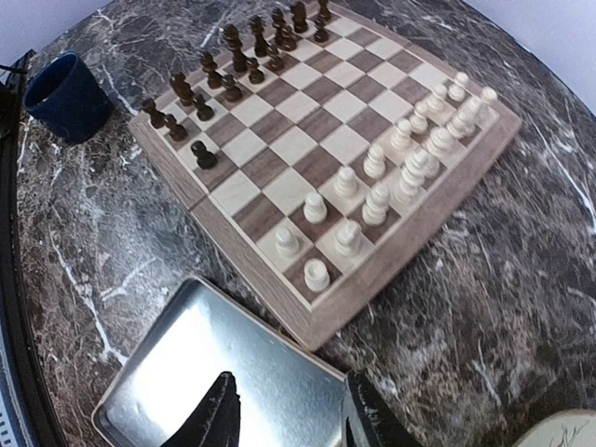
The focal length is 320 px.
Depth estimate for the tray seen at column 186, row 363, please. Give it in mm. Its depth is about 227 millimetres.
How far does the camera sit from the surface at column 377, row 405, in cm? That's 7.0 centimetres.
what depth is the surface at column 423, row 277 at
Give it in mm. That's 231 millimetres.
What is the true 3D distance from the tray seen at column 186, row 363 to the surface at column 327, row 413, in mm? That's roughly 114 millimetres.
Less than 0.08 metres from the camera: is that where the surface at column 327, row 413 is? Nope
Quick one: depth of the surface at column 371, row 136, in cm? Roughly 25.2 centimetres.
